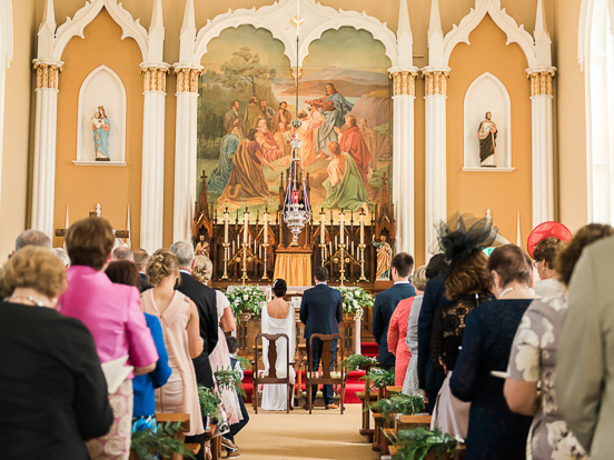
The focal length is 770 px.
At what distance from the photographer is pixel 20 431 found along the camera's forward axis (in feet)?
9.18

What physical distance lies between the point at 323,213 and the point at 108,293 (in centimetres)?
1157

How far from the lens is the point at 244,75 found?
51.2 ft

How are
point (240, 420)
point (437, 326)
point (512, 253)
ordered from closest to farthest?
point (512, 253) → point (437, 326) → point (240, 420)

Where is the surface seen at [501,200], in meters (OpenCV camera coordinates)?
(3.88, -0.59, 15.24)

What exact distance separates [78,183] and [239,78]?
3.84 m

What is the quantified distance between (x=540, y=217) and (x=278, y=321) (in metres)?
7.00

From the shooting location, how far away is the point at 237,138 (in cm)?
1545

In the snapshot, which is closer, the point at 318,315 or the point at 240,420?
the point at 240,420

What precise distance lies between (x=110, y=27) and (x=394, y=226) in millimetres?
6899

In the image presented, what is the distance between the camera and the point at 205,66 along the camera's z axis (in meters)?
15.5

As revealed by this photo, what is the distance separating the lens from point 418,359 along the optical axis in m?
4.95

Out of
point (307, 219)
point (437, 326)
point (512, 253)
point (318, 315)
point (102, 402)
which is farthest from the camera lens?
point (307, 219)

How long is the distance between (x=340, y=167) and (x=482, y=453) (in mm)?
12234

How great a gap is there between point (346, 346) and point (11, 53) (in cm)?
791

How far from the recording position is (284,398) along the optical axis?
404 inches

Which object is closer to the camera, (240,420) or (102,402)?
(102,402)

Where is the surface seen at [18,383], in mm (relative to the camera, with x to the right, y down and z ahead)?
(-1046, 559, 2788)

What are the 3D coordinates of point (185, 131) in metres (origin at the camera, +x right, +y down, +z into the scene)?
(-2.40, -1.94, 15.09)

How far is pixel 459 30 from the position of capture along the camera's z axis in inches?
605

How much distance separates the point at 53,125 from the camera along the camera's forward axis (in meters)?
14.9

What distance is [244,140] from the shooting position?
15477 mm

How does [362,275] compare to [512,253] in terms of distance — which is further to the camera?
[362,275]
